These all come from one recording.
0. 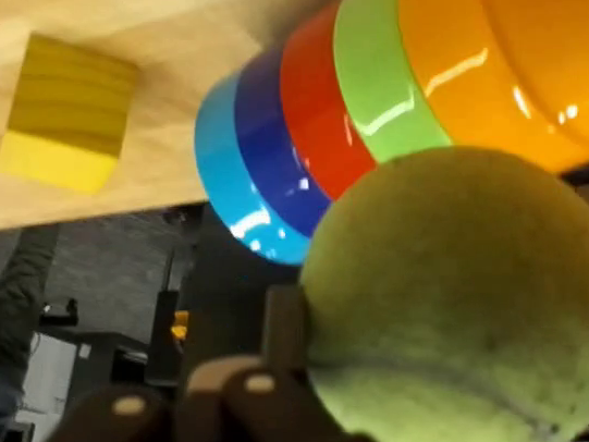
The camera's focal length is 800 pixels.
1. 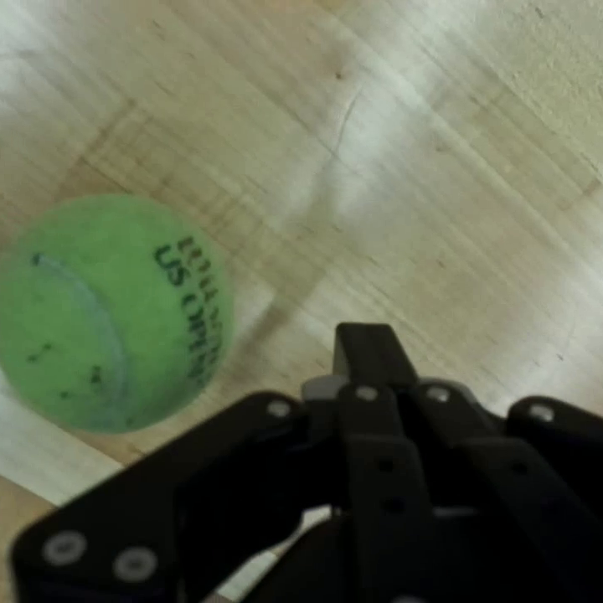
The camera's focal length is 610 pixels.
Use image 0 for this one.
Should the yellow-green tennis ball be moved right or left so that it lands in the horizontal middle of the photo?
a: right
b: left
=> b
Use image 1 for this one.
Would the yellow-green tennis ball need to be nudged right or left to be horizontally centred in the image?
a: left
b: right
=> b
